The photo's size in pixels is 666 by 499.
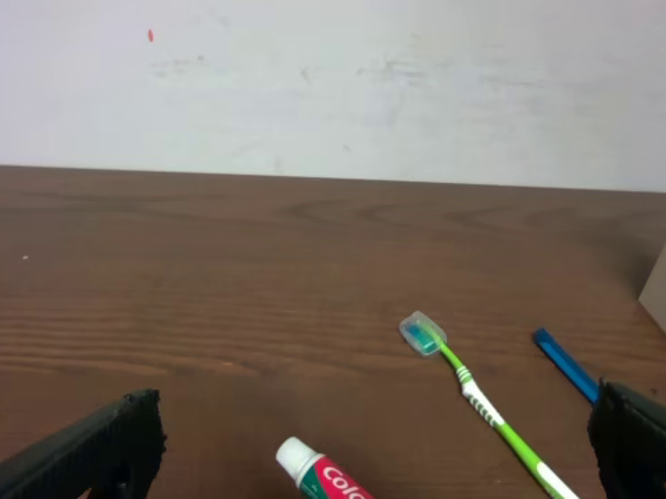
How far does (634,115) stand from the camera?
0.56 meters

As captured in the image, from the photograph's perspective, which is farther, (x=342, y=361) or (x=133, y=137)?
(x=133, y=137)

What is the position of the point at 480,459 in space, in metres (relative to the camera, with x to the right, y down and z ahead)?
(0.090, 0.127, 0.264)

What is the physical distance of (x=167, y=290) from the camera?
1.308ft

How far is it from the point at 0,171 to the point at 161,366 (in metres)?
0.44

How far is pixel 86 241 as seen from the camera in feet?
1.51

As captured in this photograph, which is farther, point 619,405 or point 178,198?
point 178,198

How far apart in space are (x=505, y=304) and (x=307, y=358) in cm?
18.6

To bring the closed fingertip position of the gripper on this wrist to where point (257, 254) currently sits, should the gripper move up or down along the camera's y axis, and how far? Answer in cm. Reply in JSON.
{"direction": "up", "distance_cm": 2.9}

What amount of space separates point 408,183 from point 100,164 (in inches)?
15.92

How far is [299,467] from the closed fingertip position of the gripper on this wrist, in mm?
171

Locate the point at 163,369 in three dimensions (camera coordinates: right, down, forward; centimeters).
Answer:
(-11.7, 8.3, 32.2)

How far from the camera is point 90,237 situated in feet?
1.54

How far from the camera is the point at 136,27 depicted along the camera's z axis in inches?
20.36

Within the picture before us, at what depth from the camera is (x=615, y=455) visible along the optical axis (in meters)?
0.07

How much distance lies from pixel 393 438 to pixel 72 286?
29.9cm

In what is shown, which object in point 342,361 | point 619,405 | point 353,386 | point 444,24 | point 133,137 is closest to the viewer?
point 619,405

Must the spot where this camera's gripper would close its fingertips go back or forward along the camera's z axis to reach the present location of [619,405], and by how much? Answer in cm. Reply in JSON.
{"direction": "back", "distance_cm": 1.9}

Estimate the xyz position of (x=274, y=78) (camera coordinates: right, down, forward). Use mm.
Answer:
(-69, -204, 542)

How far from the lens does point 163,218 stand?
50.6 centimetres

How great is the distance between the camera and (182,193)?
55.8 centimetres

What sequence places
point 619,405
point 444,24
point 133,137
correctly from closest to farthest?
point 619,405 < point 444,24 < point 133,137

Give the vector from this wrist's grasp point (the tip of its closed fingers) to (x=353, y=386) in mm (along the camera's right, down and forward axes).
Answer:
(8, 61, 216)

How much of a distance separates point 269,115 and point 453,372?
1.279 feet

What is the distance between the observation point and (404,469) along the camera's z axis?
0.26m

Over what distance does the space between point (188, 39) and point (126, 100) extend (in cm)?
10.9

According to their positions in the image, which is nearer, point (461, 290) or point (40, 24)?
point (461, 290)
